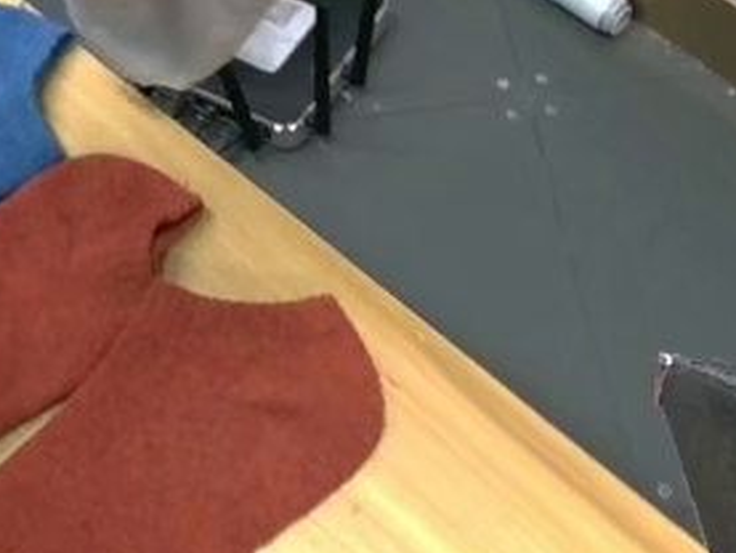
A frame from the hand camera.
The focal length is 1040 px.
Is the spot at (601, 54) or the spot at (3, 405) the nearer one?
=> the spot at (3, 405)
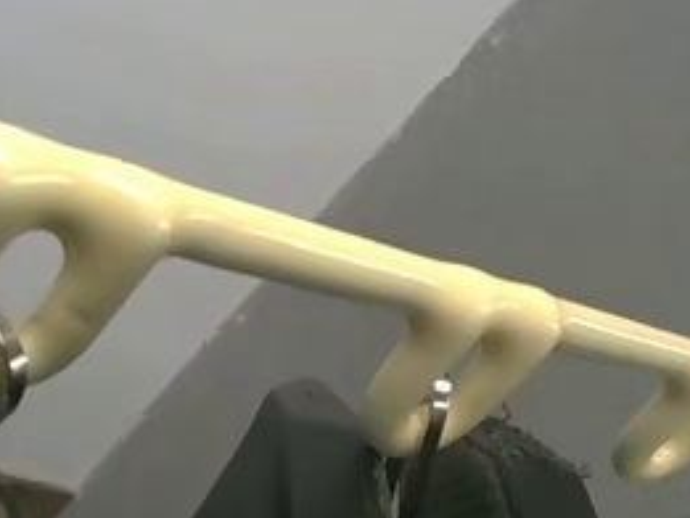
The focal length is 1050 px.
Is the spot at (374, 487) or the spot at (519, 6) the nearer one?
=> the spot at (374, 487)
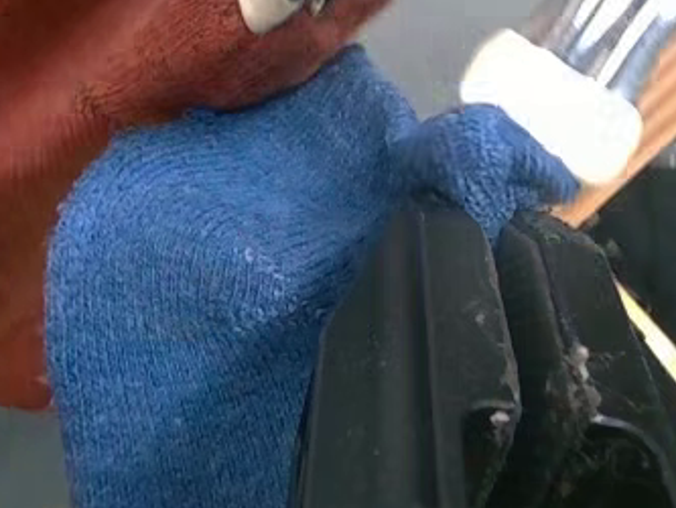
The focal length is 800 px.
Is the spot at (277, 68) or the spot at (579, 458) the nearer one?
=> the spot at (579, 458)
